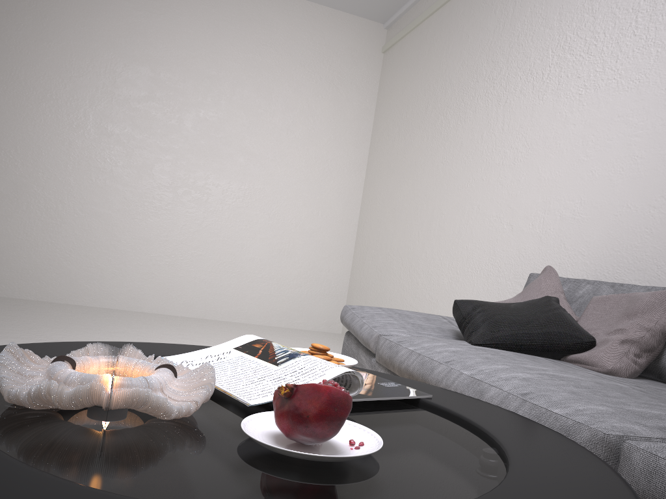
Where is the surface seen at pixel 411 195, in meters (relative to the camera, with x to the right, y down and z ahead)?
(0.46, -0.45, 4.76)

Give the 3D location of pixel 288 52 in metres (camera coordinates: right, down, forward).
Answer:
(-0.66, -1.93, 5.61)

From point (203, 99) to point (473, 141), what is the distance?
271cm

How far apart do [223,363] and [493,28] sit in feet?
11.8

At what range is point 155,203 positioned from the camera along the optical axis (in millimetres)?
5222

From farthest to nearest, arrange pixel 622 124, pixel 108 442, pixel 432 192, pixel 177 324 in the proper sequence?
1. pixel 177 324
2. pixel 432 192
3. pixel 622 124
4. pixel 108 442

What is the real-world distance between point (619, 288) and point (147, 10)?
15.6 ft

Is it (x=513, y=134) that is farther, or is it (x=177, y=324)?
(x=177, y=324)

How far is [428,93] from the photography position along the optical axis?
4745 mm

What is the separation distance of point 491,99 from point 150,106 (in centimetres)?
309

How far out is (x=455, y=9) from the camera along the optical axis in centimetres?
452

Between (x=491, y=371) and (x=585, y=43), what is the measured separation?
222cm

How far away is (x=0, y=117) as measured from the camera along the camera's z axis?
4.80m

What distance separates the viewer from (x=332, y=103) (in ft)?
18.9

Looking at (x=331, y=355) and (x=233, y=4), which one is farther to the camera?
(x=233, y=4)

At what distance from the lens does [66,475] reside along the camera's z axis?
0.49m

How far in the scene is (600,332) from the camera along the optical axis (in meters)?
1.92

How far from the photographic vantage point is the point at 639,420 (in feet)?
3.73

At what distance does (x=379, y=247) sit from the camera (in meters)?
5.25

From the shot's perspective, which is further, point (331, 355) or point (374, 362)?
point (374, 362)

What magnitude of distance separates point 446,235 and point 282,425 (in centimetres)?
354

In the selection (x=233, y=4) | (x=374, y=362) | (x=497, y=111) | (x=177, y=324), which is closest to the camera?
(x=374, y=362)

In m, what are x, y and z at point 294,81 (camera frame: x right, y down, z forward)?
(-0.60, -1.65, 5.64)
